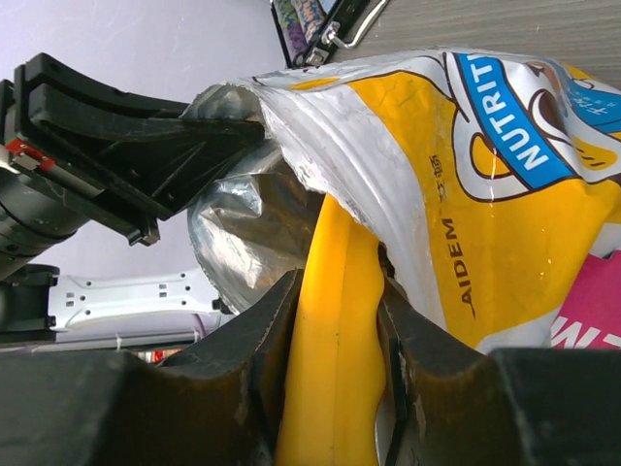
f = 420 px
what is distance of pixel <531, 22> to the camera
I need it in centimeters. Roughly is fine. about 36 centimeters
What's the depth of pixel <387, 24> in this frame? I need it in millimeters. about 530 millimeters
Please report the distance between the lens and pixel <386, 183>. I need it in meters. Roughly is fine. about 0.12 meters
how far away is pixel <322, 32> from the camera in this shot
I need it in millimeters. about 586 millimeters
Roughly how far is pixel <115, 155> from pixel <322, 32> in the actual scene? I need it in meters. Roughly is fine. about 0.44 meters
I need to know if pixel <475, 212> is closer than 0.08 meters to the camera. no
